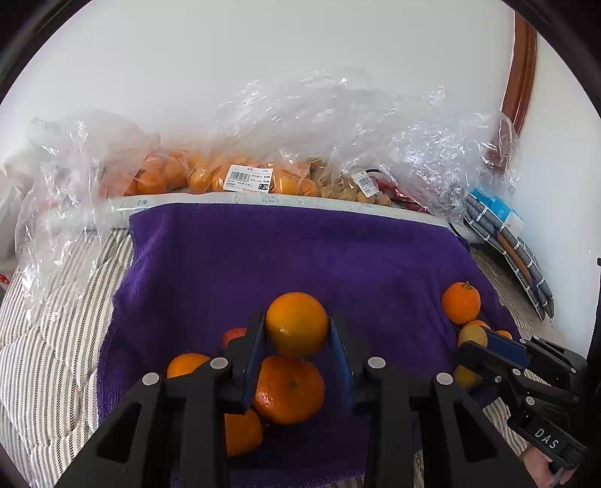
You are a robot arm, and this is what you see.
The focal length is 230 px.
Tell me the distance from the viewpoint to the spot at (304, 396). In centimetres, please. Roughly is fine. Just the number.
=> 10
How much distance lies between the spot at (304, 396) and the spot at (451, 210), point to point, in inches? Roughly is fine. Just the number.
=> 12
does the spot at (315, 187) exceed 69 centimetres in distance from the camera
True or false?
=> False
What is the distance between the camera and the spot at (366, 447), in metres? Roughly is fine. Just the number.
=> 0.10
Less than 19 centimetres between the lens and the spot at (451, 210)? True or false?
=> False
